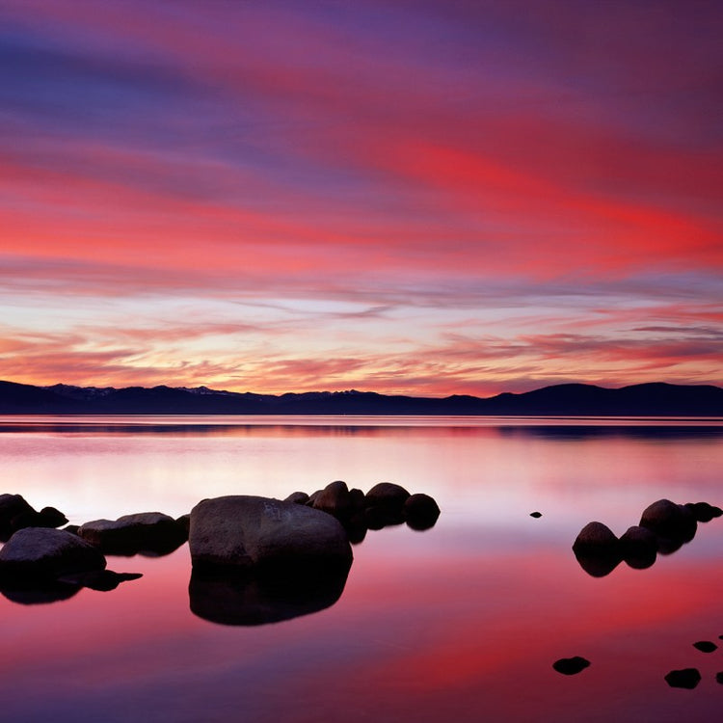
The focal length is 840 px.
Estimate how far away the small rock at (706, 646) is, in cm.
1063.3
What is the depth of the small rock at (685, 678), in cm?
924.2
